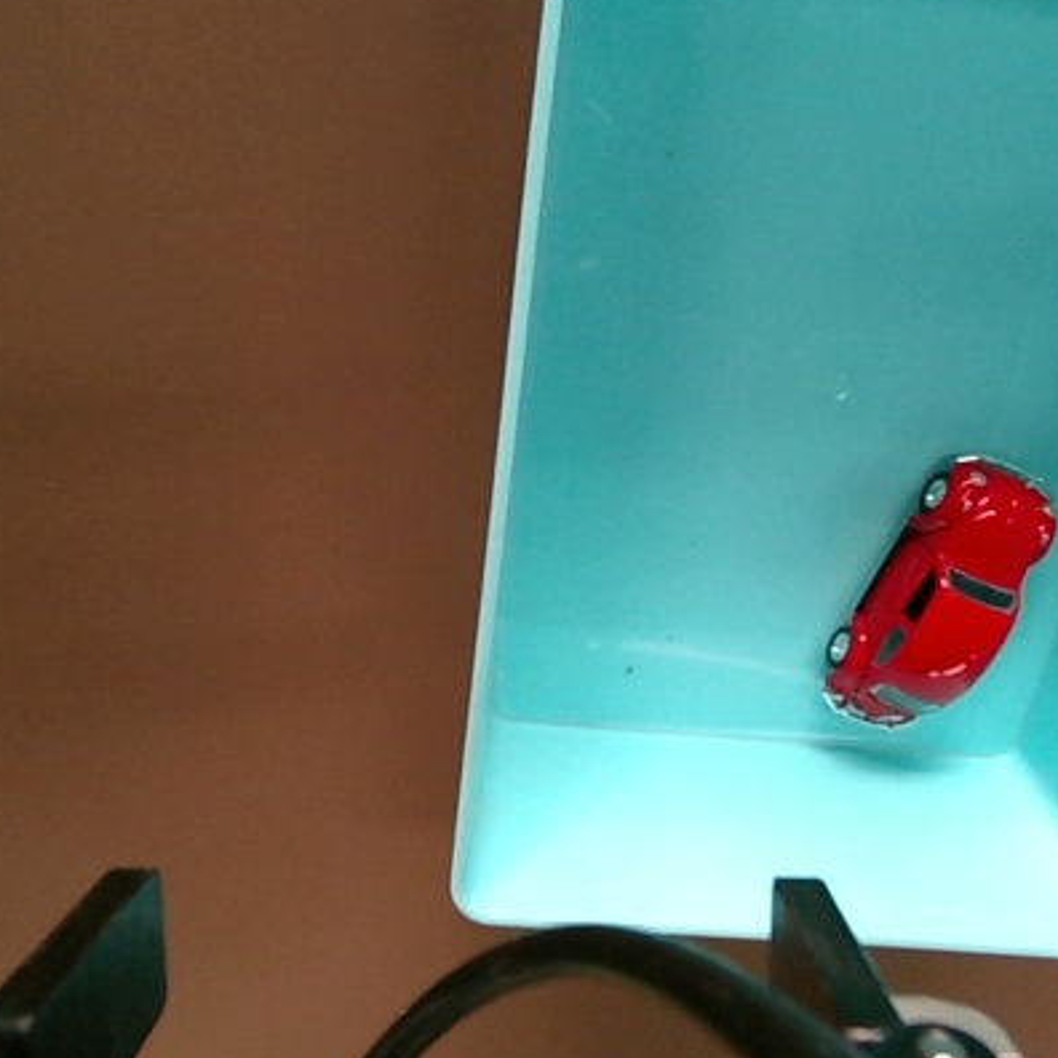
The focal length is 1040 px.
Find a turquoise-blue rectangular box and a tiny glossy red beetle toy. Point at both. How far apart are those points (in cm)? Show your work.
Turquoise-blue rectangular box: at (752, 850), depth ≈ 36.5 cm
Tiny glossy red beetle toy: at (944, 594), depth ≈ 35.8 cm
Difference across the image ≈ 11.2 cm
Depth difference = 36.5 − 35.8 = 0.7 cm
Straight-line distance = √(difference across the image² + depth difference²) = √(11.2² + 0.7²) = 11.2 cm
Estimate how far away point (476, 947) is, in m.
0.451
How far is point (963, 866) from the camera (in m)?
0.371
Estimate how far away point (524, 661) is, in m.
0.397
